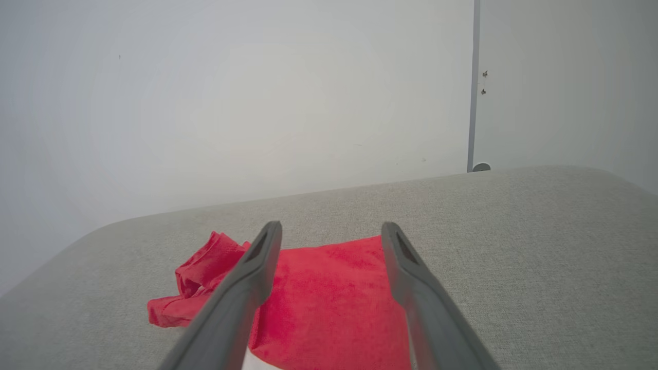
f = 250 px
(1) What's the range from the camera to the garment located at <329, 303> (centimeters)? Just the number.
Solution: 19.7
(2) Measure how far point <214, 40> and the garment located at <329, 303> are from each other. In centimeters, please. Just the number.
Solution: 59.6
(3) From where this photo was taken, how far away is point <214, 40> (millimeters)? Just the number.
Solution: 548
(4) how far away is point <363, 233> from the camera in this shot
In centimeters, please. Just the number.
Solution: 32.4
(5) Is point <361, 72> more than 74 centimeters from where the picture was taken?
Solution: no
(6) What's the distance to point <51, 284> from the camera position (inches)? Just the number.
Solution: 16.1
